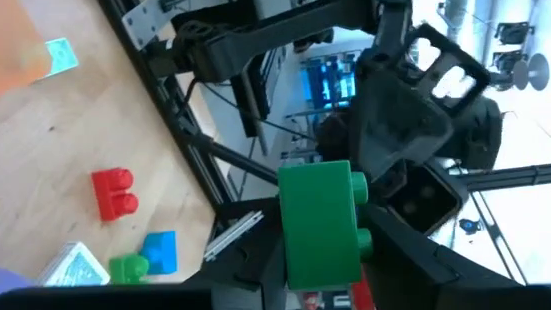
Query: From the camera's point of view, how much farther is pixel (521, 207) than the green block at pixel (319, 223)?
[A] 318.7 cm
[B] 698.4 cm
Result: A
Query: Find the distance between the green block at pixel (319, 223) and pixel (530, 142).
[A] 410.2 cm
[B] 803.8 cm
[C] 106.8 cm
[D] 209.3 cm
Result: A
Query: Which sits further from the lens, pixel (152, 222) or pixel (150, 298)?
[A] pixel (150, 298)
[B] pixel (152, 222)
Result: B
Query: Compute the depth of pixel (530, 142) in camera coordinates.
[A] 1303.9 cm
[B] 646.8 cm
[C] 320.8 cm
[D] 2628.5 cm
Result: C
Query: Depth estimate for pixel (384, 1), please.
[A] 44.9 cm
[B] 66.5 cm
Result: A
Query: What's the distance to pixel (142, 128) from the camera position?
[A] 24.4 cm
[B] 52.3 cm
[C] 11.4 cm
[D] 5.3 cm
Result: B
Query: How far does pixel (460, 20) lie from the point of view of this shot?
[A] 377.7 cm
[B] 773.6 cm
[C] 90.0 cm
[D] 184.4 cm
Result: A
